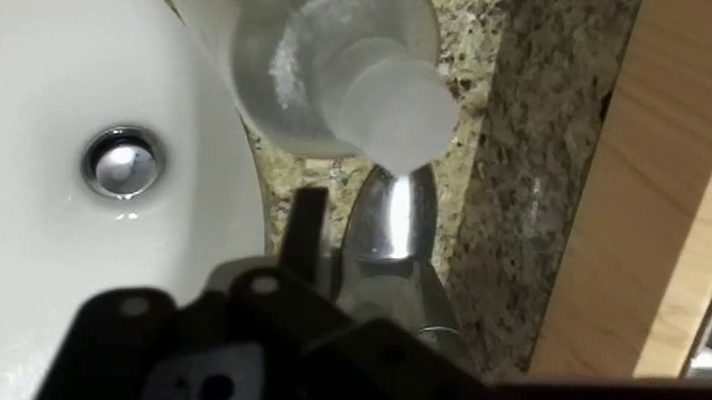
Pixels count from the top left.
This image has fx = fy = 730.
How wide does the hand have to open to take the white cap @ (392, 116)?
Probably around 2.6 cm.
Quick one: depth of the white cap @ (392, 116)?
15.4 cm or so.
